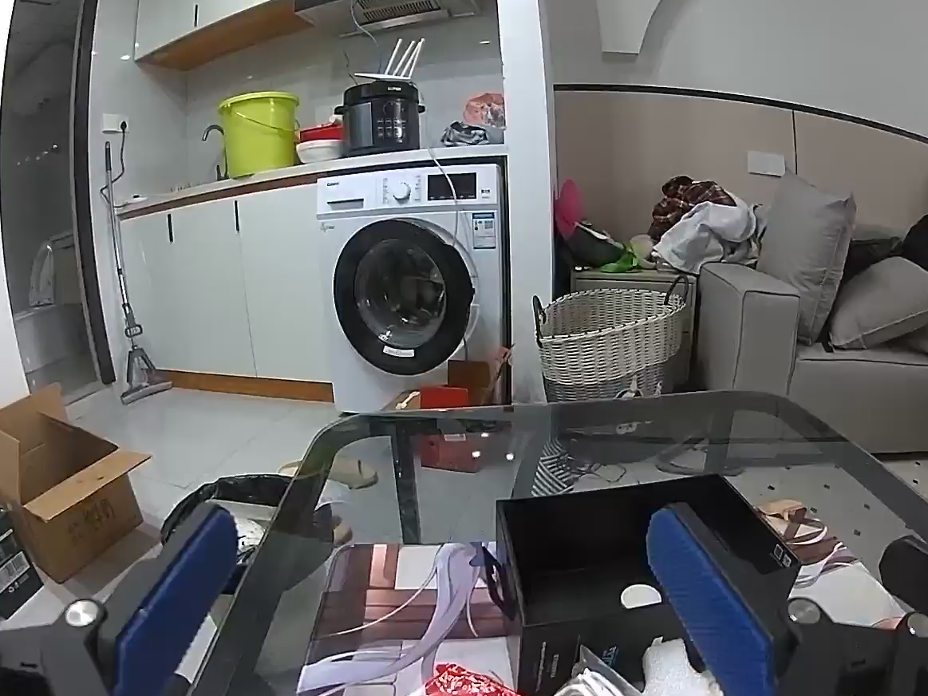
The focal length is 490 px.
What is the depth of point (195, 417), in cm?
173.8
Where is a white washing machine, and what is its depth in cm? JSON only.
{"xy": [413, 242], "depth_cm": 138.7}
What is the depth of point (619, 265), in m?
1.55
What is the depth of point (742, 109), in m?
1.50
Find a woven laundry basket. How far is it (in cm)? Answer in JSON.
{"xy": [608, 342], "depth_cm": 115.9}
